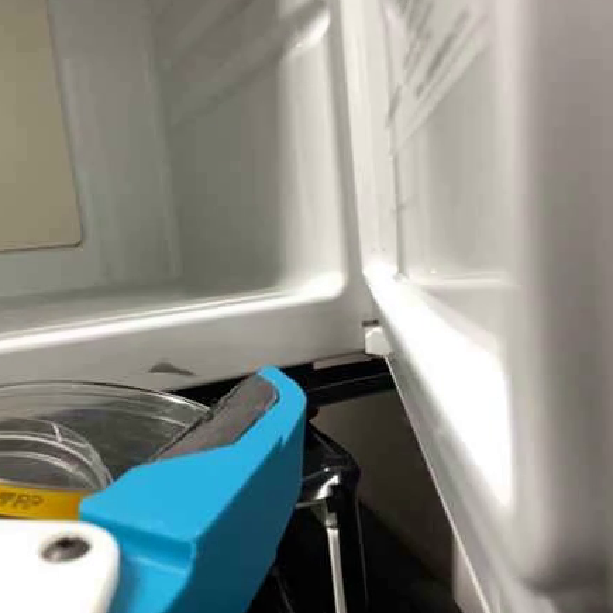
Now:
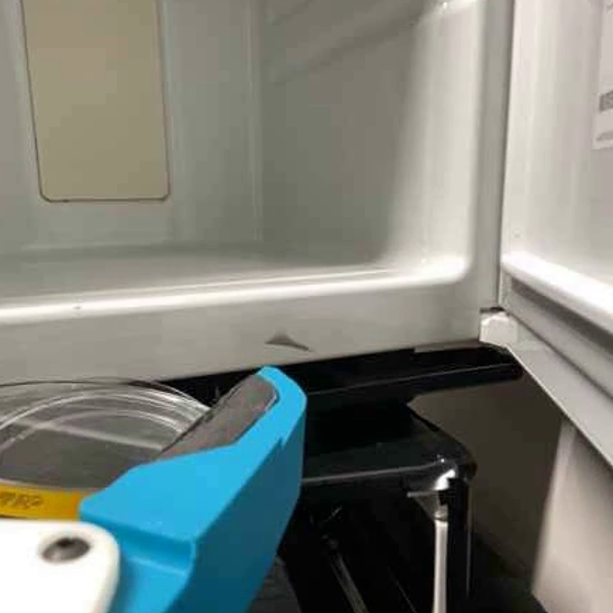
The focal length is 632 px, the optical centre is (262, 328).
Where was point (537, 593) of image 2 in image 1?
[456, 598]
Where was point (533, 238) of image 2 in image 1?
[387, 251]
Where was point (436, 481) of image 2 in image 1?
[320, 489]
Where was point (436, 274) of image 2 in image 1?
[317, 292]
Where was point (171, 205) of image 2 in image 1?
[85, 250]
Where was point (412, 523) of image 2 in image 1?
[315, 535]
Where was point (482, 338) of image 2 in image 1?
[368, 350]
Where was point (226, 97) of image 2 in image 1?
[131, 143]
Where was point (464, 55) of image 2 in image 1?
[318, 89]
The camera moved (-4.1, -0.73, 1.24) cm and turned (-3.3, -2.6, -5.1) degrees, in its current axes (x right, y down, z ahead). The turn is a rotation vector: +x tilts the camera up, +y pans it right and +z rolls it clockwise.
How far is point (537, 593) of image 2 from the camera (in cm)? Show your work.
In image 1: (456, 598)
Lens distortion: small
Corrected for the turn = (456, 598) rotated by (3.3, 2.6, 5.1) degrees = (460, 577)
Disparity in x = 460 - 537 = -77 px
Pixels from centre = 460 - 262 = 198 px
Depth = (focal length * move right - pixels from centre * move ahead) / disparity = (632 * (-4.1) - 198 * 1.24) / (-77) = (-2591.2 - 245.52) / (-77) = -2836.72 / (-77) = 36.8 cm
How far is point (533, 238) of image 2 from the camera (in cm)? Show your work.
In image 1: (387, 251)
Lens distortion: small
Corrected for the turn = (387, 251) rotated by (3.3, 2.6, 5.1) degrees = (426, 226)
Disparity in x = 426 - 533 = -107 px
Pixels from centre = 426 - 262 = 164 px
Depth = (focal length * move right - pixels from centre * move ahead) / disparity = (632 * (-4.1) - 164 * 1.24) / (-107) = (-2591.2 - 203.36) / (-107) = -2794.56 / (-107) = 26.1 cm
